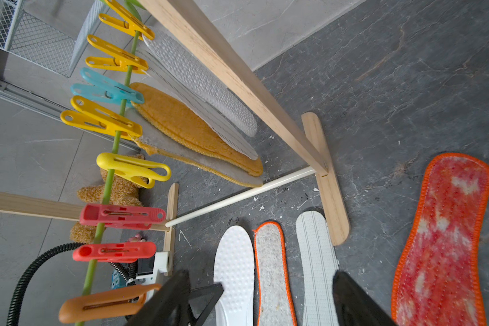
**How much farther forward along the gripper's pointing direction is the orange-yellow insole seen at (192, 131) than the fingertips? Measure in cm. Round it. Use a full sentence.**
Measured along the approach axis, the fingertips are short of the orange-yellow insole seen at (192, 131) by 18 centimetres.

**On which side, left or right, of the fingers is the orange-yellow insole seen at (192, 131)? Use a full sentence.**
To grasp the orange-yellow insole seen at (192, 131), the jaws have to slide left.

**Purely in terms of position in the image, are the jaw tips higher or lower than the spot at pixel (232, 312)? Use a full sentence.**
The jaw tips are higher in the image.

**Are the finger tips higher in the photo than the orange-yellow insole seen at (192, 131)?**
No.

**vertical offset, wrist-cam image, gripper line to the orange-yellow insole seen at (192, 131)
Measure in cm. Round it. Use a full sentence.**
In the gripper frame, the orange-yellow insole seen at (192, 131)'s up/down displacement from the approach line is 2 centimetres up.

